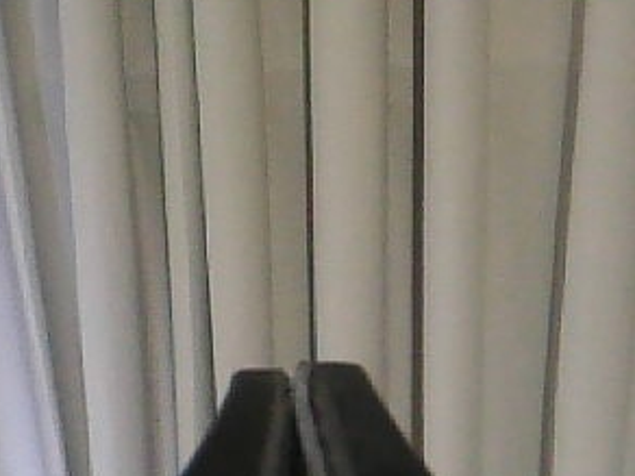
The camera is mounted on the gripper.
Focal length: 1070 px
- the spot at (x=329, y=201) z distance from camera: 42.8 in
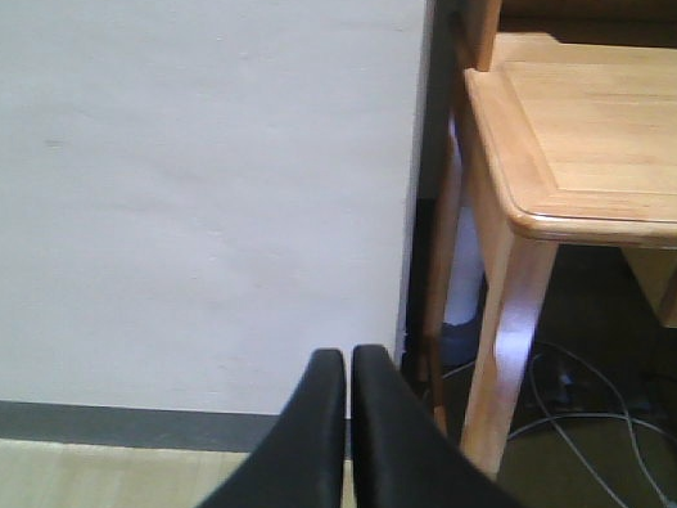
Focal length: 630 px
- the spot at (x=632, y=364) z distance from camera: 55.2 in
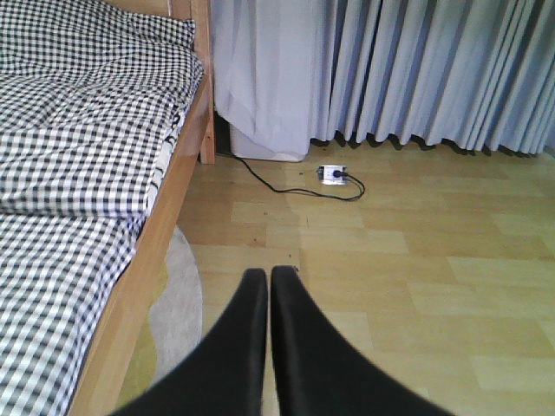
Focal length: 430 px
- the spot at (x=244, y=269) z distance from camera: 55.2 in
